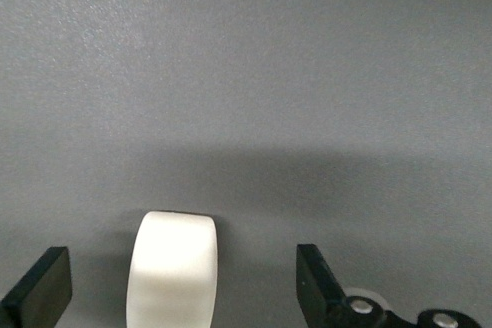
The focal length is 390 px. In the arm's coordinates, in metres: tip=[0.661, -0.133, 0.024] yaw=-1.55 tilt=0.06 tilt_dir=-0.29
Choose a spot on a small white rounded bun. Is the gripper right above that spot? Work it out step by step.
Small white rounded bun: pixel (173, 294)
Spot straight below the gripper: (185, 268)
Gap right in the picture ≈ -0.004 m
Gap up in the picture ≈ -0.009 m
Picture right, in the arm's axes = (cos(yaw), sin(yaw)) = (cos(-1.55), sin(-1.55)) = (0.021, -1.000)
Picture up, in the arm's axes = (-sin(yaw), cos(yaw)) = (1.000, 0.021)
Move = gap right × picture right + gap up × picture up = -0.004 × (0.021, -1.000) + (-0.009) × (1.000, 0.021) = (-0.009, 0.004) m
New position = tip + move = (0.661, -0.133) + (-0.009, 0.004) = (0.652, -0.129) m
Distance to move = √((-0.009)² + 0.004²) = 0.010 m
Lined up (within 0.02 m)? 0.010 < 0.02, so yes
